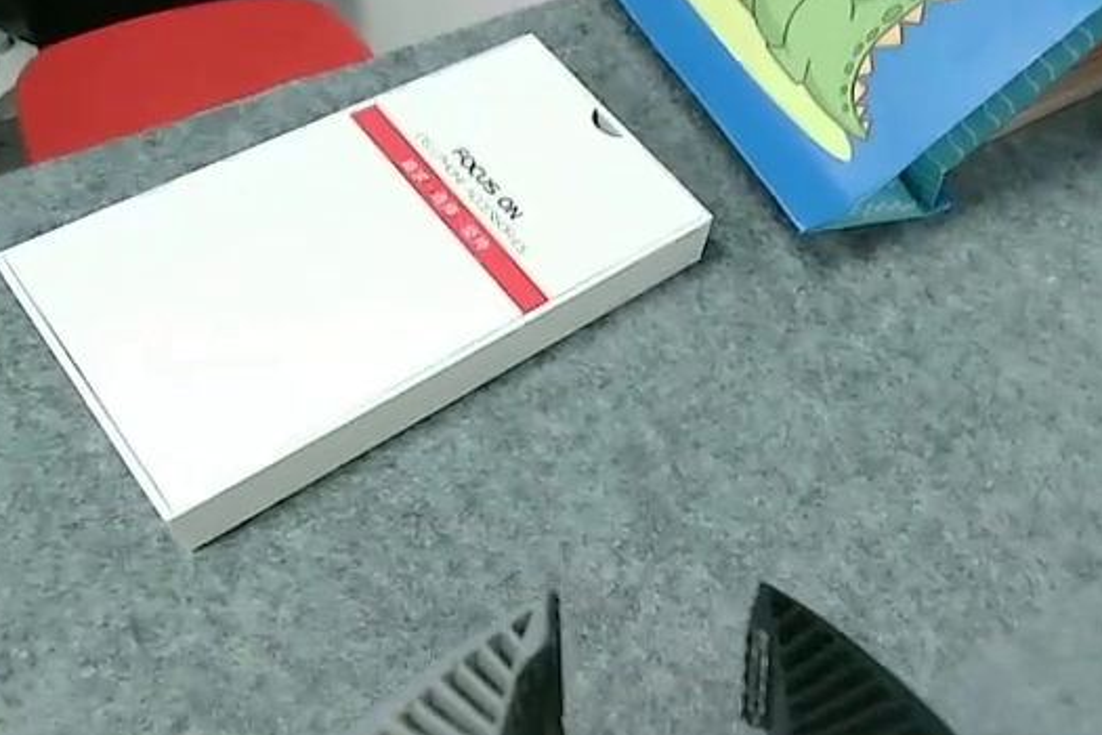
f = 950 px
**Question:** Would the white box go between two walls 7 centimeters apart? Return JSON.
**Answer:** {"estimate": false}

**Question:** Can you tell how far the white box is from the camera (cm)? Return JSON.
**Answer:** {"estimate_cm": 26.7}

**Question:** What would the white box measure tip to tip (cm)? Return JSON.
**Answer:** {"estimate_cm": 17.9}

